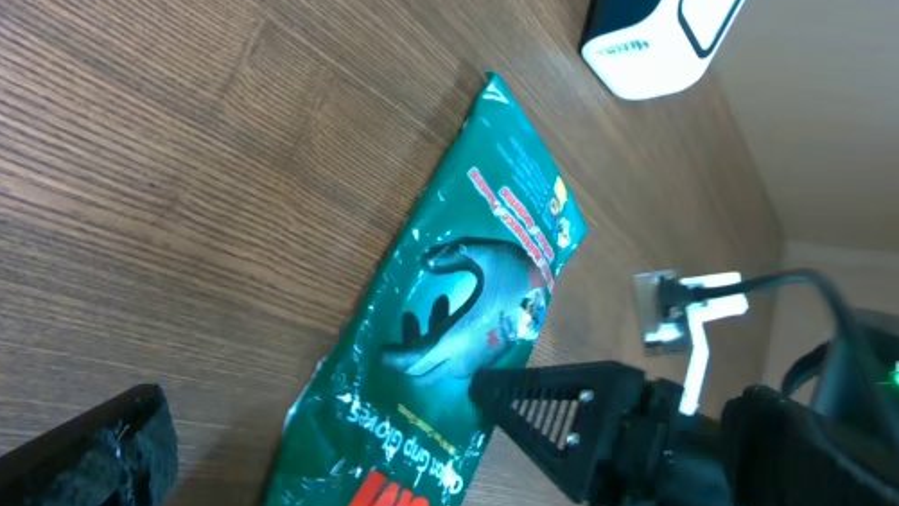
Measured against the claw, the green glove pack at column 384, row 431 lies left.
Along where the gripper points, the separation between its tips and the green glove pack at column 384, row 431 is 4.9 in.
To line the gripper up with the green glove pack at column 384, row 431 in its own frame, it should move 1.2 in left and 5.4 in down.
